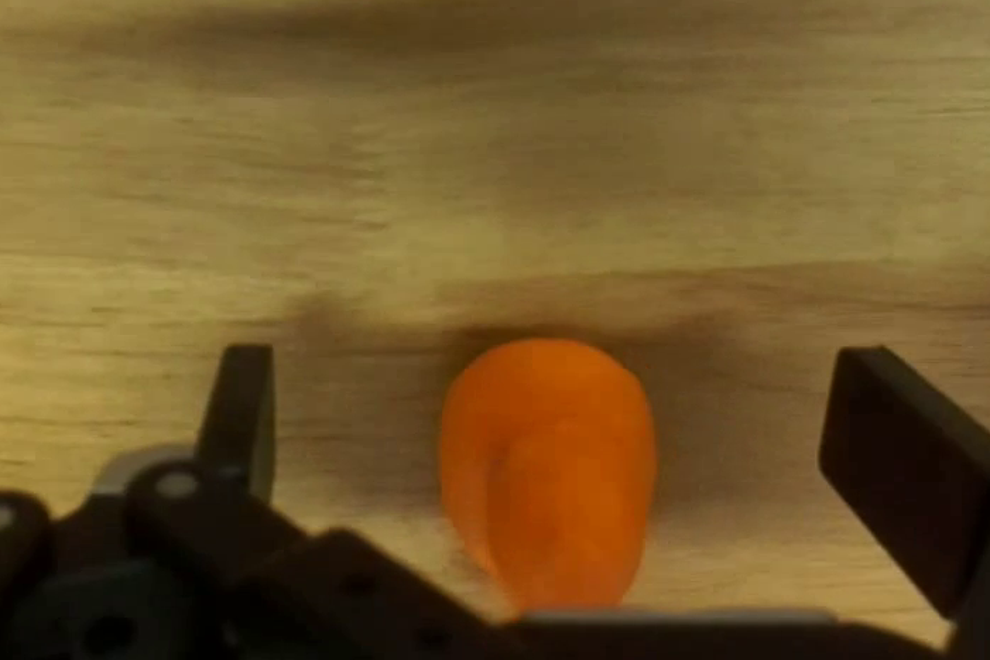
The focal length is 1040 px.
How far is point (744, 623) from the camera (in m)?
0.10
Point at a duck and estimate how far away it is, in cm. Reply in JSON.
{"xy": [554, 492], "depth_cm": 15.0}
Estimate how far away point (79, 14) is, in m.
0.18
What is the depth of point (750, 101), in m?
0.17
